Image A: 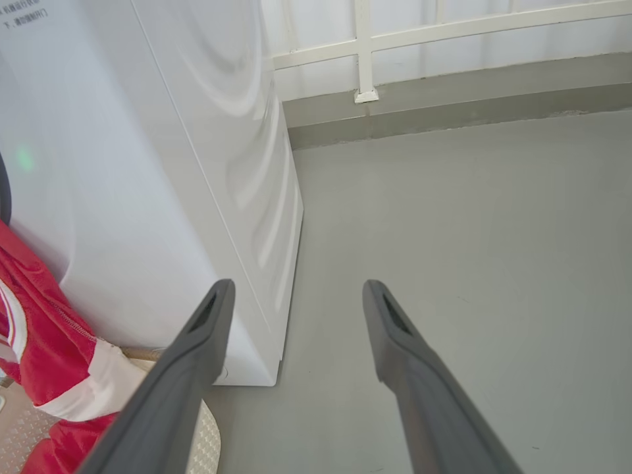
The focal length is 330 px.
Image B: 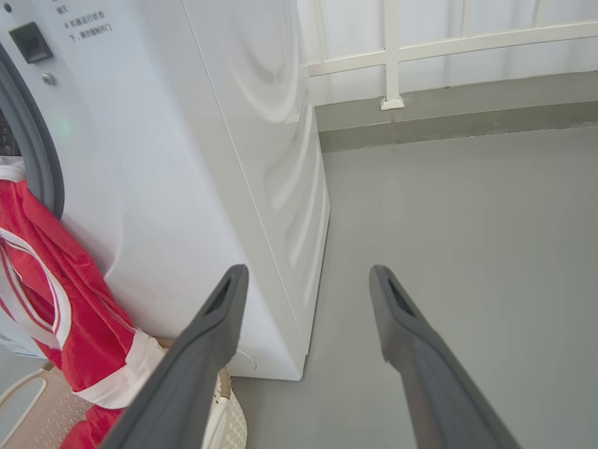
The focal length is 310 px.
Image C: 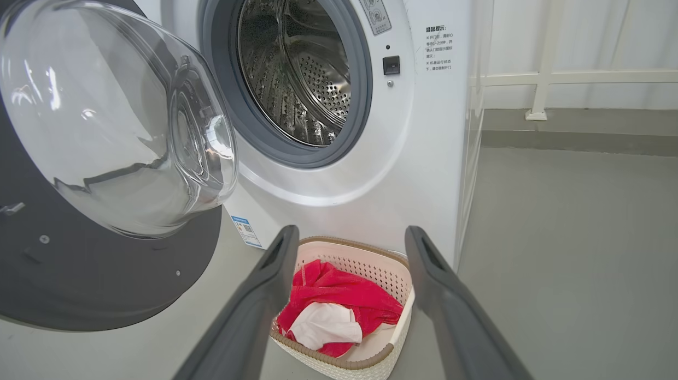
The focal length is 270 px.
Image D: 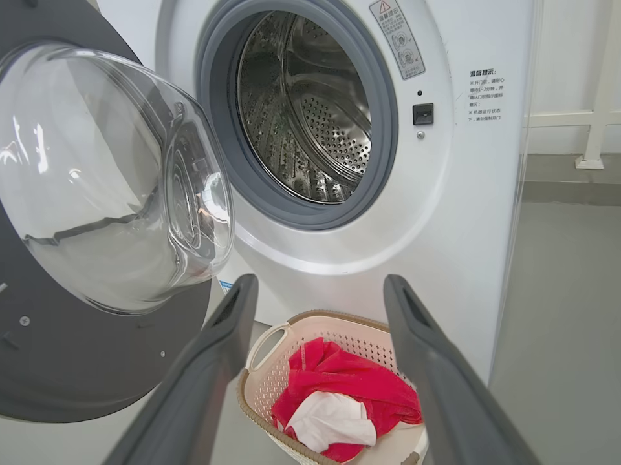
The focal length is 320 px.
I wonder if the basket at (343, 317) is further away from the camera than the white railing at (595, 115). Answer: no
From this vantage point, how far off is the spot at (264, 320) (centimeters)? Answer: 75.0 cm
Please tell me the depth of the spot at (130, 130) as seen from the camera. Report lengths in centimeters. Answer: 32.0 cm
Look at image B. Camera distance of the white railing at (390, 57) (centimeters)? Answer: 99.0 cm
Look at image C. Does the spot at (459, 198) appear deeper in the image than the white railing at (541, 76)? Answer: no
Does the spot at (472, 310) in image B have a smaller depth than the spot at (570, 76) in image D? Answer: yes
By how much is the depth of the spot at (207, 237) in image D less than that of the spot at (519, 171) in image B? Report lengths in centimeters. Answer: 40.0 cm
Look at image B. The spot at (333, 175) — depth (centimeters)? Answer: 93.5 cm
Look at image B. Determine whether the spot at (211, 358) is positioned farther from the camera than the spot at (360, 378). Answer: no
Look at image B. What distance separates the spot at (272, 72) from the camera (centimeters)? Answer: 38.6 cm
